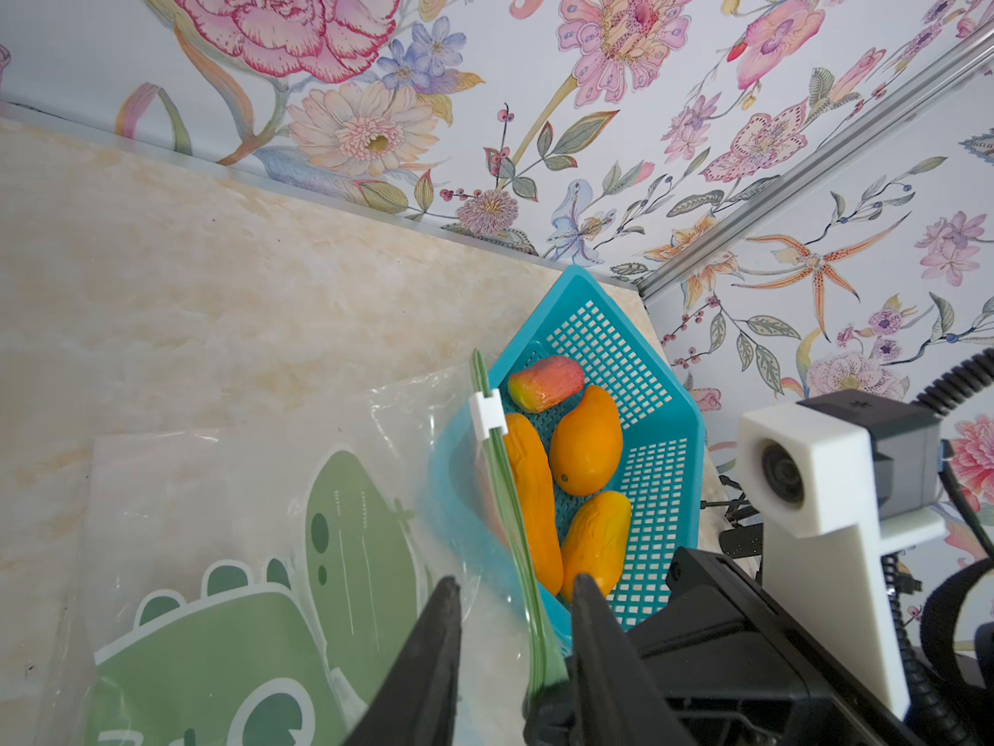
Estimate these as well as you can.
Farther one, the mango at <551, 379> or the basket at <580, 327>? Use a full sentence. Given the mango at <551, 379> and the basket at <580, 327>, the farther one from the lens is the basket.
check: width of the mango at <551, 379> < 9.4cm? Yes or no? yes
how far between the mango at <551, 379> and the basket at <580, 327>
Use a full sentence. The real-world distance between the mango at <551, 379> and the basket at <580, 327> is approximately 0.105m.
